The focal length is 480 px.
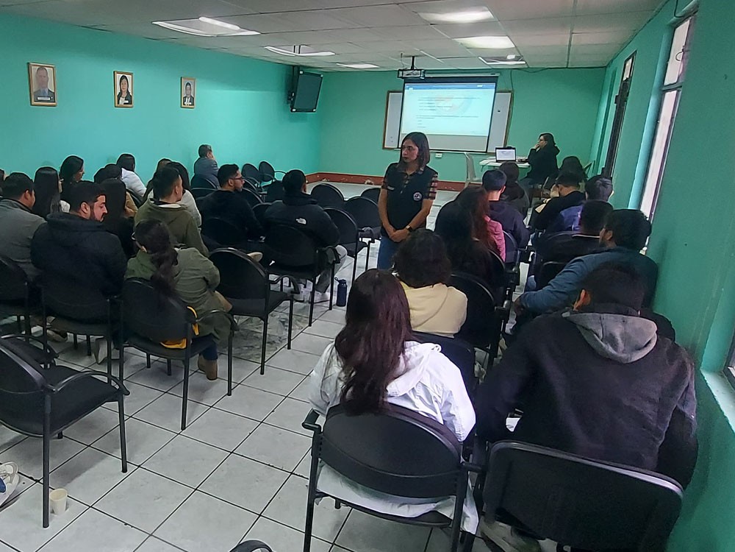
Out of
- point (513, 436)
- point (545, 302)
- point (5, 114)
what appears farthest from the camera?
point (5, 114)

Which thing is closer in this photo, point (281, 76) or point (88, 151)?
point (88, 151)

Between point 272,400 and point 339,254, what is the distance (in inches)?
64.4

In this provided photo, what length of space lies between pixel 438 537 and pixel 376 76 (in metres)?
10.3

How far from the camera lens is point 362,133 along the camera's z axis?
11.0 m

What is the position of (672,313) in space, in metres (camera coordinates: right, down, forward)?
(1.32, 0.16, 2.10)

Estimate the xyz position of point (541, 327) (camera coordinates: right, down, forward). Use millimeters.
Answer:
(503, 150, 1402)

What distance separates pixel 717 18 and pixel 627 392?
1.98 metres

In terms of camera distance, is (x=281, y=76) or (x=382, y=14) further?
(x=281, y=76)

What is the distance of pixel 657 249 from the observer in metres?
2.60

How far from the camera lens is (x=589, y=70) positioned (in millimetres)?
9117

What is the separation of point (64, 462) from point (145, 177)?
553 centimetres

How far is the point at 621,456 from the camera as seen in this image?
4.40ft

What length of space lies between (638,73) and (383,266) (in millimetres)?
3231

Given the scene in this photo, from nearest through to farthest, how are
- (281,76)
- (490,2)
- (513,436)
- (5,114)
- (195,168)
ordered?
(513,436), (490,2), (5,114), (195,168), (281,76)

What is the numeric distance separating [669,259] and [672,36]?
7.68 feet

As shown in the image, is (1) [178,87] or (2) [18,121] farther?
(1) [178,87]

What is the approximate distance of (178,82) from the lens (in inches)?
280

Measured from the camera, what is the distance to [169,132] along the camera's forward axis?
711 cm

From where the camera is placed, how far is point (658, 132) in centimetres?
394

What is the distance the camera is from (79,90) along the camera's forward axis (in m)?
5.71

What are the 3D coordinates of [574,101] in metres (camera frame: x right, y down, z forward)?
(4.02, -3.39, 9.40)

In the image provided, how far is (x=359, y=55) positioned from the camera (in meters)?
7.41
